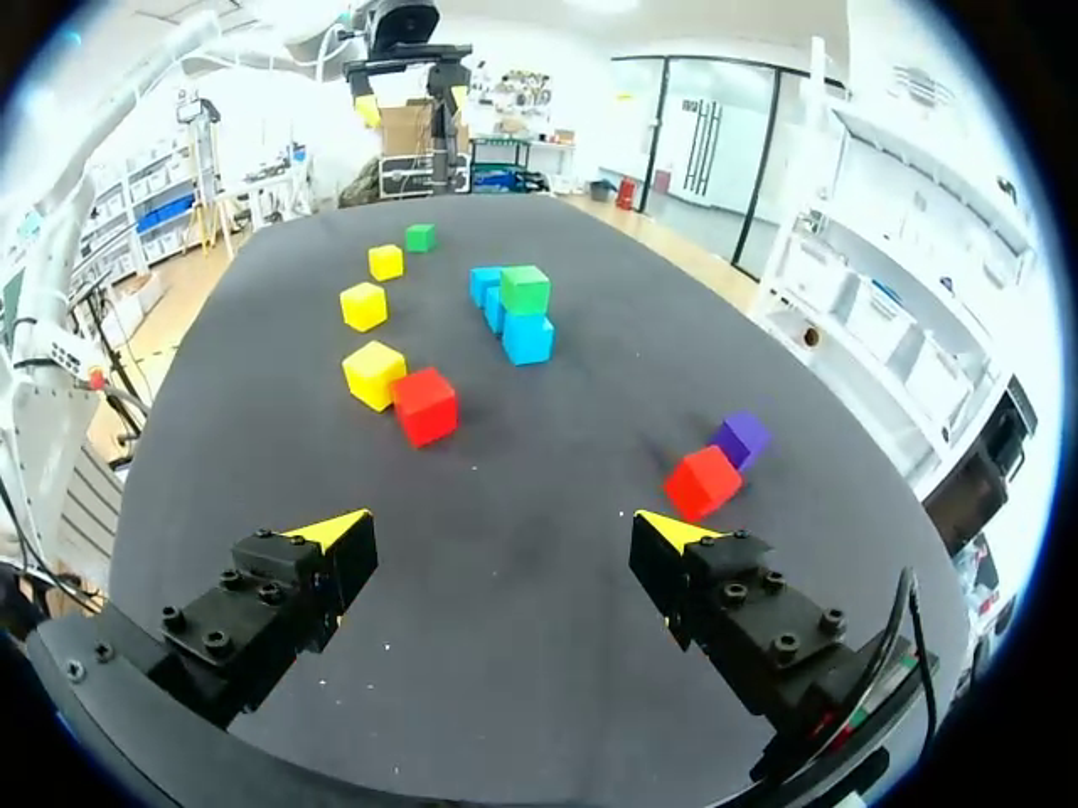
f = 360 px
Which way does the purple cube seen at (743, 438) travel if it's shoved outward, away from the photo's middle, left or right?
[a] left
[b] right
[b]

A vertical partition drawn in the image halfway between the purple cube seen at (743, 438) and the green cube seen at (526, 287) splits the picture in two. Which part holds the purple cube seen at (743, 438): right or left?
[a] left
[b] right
[b]

